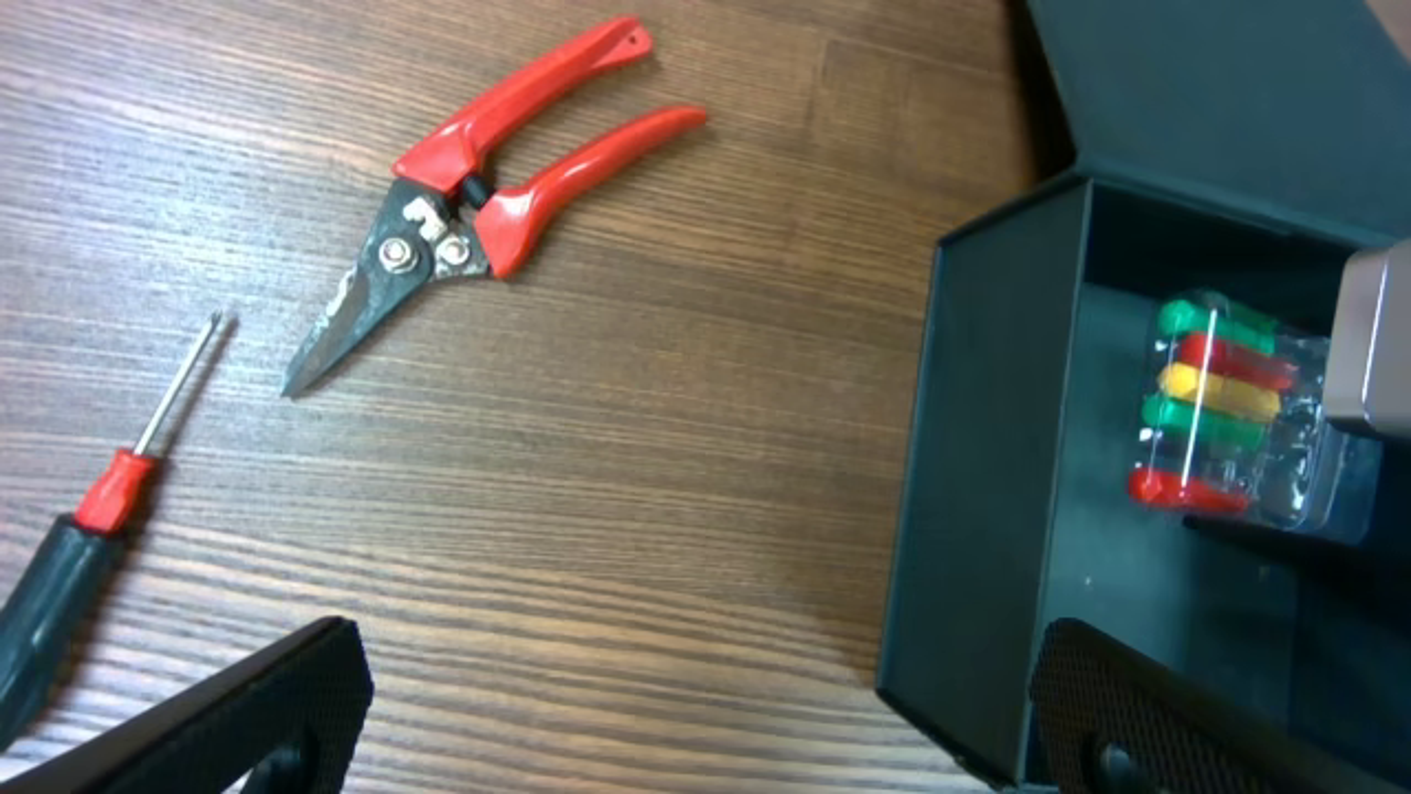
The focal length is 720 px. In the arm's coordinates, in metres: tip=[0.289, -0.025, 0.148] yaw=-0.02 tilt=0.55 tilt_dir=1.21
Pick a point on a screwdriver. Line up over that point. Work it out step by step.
Screwdriver: at (80, 548)
Where the gripper would land: (611, 517)
Offset right in the picture ≈ -0.157 m
Offset up in the picture ≈ -0.006 m
Picture right, in the arm's axes = (cos(yaw), sin(yaw)) = (cos(-0.02), sin(-0.02)) = (1.000, -0.020)
Picture up, in the arm's axes = (-sin(yaw), cos(yaw)) = (0.020, 1.000)
Move = offset right × picture right + offset up × picture up = -0.157 × (1.000, -0.020) + (-0.006) × (0.020, 1.000) = (-0.157, -0.003) m
Target = tip + move = (0.289, -0.025) + (-0.157, -0.003) = (0.132, -0.028) m
Length of the move = √((-0.157)² + (-0.003)²) = 0.157 m
Lined up already (within 0.02 m)? 0.157 ≥ 0.02, so no
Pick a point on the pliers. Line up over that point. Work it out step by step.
Pliers: at (457, 228)
Where the gripper would land: (611, 517)
Offset right in the picture ≈ -0.054 m
Offset up in the picture ≈ 0.097 m
Picture right, in the arm's axes = (cos(yaw), sin(yaw)) = (cos(-0.02), sin(-0.02)) = (1.000, -0.020)
Picture up, in the arm's axes = (-sin(yaw), cos(yaw)) = (0.020, 1.000)
Move = offset right × picture right + offset up × picture up = -0.054 × (1.000, -0.020) + 0.097 × (0.020, 1.000) = (-0.052, 0.098) m
Target = tip + move = (0.289, -0.025) + (-0.052, 0.098) = (0.237, 0.073) m
Length of the move = √((-0.052)² + 0.098²) = 0.111 m
Lined up already (within 0.02 m)? 0.111 ≥ 0.02, so no
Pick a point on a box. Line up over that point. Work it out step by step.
Box: at (1231, 184)
Where the gripper would land: (611, 517)
Offset right in the picture ≈ 0.186 m
Offset up in the picture ≈ 0.110 m
Picture right, in the arm's axes = (cos(yaw), sin(yaw)) = (cos(-0.02), sin(-0.02)) = (1.000, -0.020)
Picture up, in the arm's axes = (-sin(yaw), cos(yaw)) = (0.020, 1.000)
Move = offset right × picture right + offset up × picture up = 0.186 × (1.000, -0.020) + 0.110 × (0.020, 1.000) = (0.188, 0.106) m
Target = tip + move = (0.289, -0.025) + (0.188, 0.106) = (0.477, 0.081) m
Length of the move = √(0.188² + 0.106²) = 0.216 m
Lined up already (within 0.02 m)? 0.216 ≥ 0.02, so no
